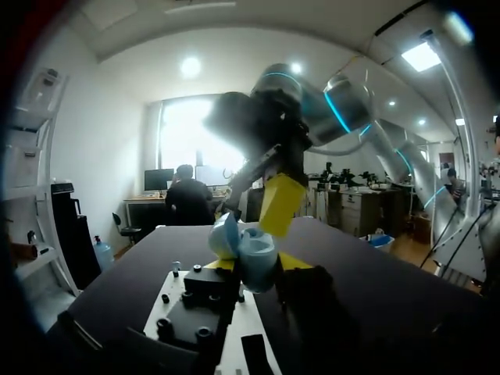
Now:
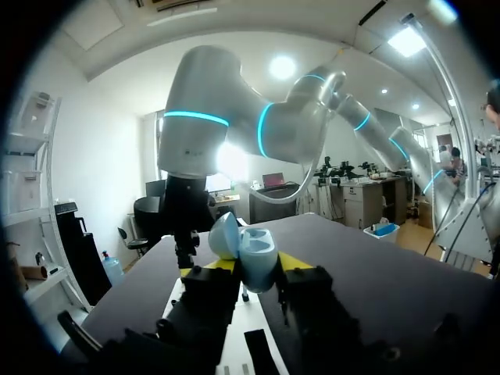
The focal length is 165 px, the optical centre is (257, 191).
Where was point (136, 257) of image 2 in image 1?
[128, 244]
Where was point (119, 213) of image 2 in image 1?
[115, 199]
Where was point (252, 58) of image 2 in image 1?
[264, 57]
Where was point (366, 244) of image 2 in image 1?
[365, 252]
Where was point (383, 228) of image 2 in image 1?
[378, 239]
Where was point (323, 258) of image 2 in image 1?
[322, 260]
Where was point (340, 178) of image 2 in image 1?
[339, 185]
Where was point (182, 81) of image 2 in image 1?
moved
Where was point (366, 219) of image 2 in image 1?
[362, 228]
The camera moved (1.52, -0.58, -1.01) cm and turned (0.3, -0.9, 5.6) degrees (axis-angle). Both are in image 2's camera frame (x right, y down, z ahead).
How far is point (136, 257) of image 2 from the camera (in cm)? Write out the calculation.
Same point in image 1: (128, 244)
Lens distortion: too large to triangulate
Depth by eye ≈ 183.2 cm
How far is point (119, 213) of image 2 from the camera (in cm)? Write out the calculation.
Same point in image 1: (115, 199)
Lens distortion: too large to triangulate
Depth by eye ≈ 164.4 cm
